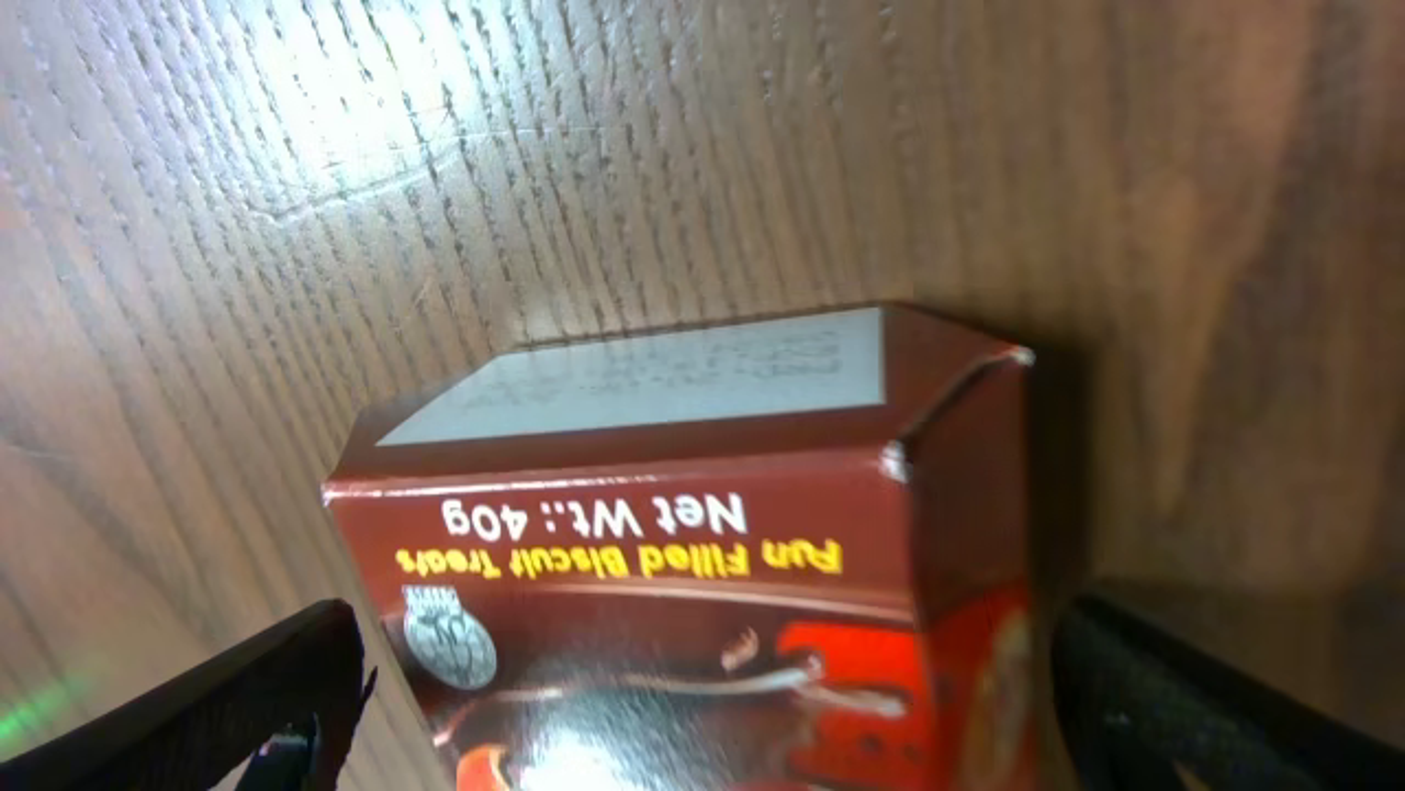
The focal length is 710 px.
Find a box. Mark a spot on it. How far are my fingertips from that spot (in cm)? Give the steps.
Where the fingertips would meet: at (694, 654), depth ~ 9.5 cm
Box: at (686, 524), depth ~ 6.6 cm
Ahead = object depth - fingertip depth = 6.6 - 9.5 = -2.9 cm
Right of the fingertips ~ -0.1 cm
Down from the fingertips ~ -2.3 cm
Distance = sqrt(ahead**2 + right**2 + down**2) = sqrt((-2.9)**2 + (-0.1)**2 + (-2.3)**2) = 3.7 cm
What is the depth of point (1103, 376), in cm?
8.8
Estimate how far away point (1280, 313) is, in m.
0.080
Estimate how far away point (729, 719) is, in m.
0.074
